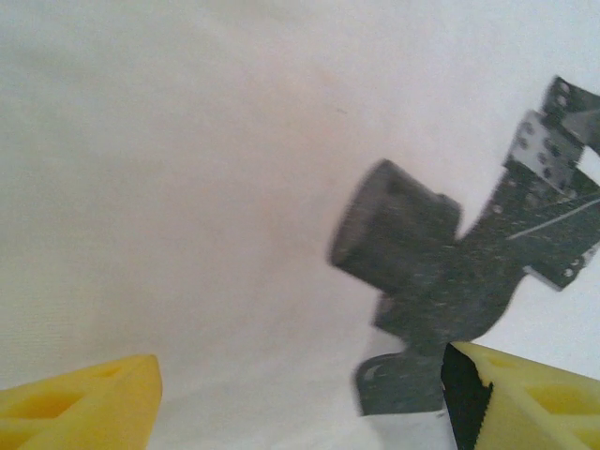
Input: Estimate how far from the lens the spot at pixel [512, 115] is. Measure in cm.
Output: 12.4 cm
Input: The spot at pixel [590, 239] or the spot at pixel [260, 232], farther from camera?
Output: the spot at pixel [590, 239]
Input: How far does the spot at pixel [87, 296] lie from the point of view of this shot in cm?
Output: 10.1 cm
